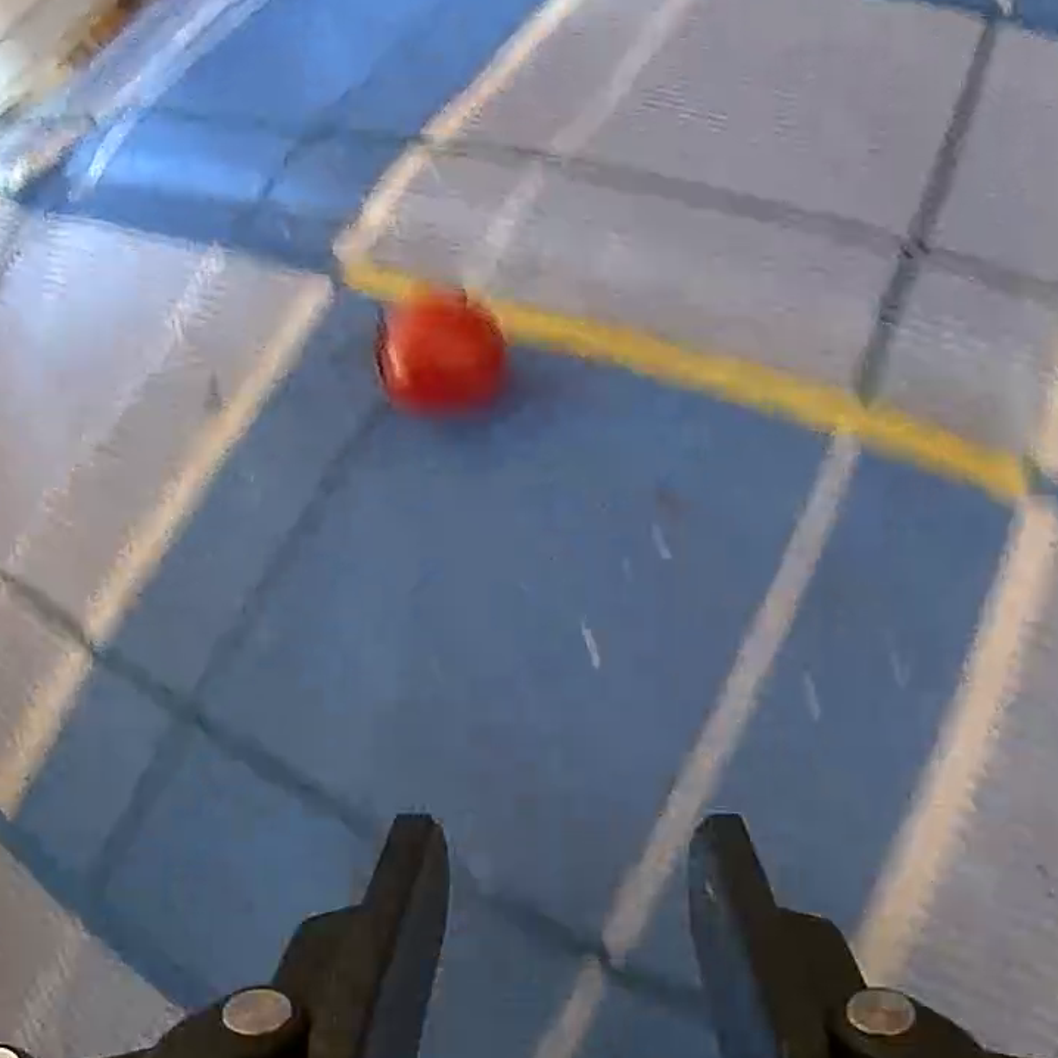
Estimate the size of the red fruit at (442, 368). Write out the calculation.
Real span ~ 2.7 cm
Edges: (442, 286), (442, 416)
Span in pixels = 416 - 286 = 130 px
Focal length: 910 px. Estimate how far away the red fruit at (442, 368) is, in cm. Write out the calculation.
Distance = focal length * real span / span in pixels = 910 * 2.7 / 130 = 18.9 cm
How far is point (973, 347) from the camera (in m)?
0.168
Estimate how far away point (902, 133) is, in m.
0.194
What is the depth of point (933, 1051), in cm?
7.1
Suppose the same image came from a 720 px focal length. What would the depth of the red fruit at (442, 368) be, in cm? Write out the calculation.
Distance = focal length * real span / span in pixels = 720 * 2.7 / 130 = 15.0 cm
